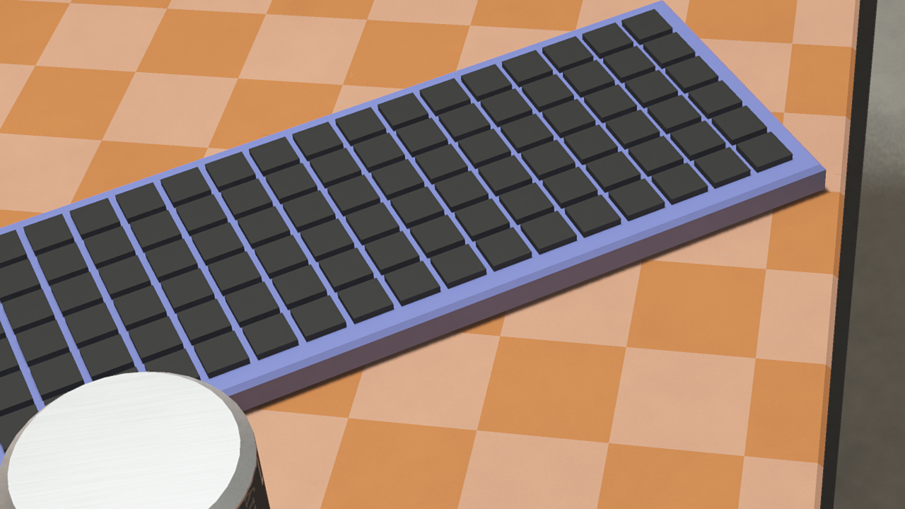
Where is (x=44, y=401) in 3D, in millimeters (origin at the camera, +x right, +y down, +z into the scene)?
(-146, 53, 706)

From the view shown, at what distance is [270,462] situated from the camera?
69.9 centimetres

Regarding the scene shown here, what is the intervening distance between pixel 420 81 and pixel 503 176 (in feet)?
0.307

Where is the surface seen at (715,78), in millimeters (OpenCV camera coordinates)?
(108, -72, 812)

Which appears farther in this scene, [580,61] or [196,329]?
[580,61]

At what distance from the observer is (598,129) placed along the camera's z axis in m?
0.793

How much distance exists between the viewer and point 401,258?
2.448 ft

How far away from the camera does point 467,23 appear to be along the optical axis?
88.0cm

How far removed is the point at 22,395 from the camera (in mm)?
709

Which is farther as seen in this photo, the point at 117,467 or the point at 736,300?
the point at 736,300

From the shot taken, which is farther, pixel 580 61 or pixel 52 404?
pixel 580 61

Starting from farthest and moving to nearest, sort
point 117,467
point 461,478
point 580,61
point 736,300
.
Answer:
point 580,61 → point 736,300 → point 461,478 → point 117,467

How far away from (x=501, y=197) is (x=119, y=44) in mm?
220

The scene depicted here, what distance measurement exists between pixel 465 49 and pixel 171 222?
6.63 inches

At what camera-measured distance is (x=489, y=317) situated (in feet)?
2.440

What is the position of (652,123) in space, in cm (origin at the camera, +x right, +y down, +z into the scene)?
(8.0, -5.3, 79.3)

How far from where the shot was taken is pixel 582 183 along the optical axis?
0.770 m

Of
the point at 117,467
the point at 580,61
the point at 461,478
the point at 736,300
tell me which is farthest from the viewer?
the point at 580,61

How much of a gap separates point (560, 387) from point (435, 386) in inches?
1.78

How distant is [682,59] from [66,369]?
0.287 m

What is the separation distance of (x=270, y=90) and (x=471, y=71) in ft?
0.297

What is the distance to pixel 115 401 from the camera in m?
0.574

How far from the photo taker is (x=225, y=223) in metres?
0.768
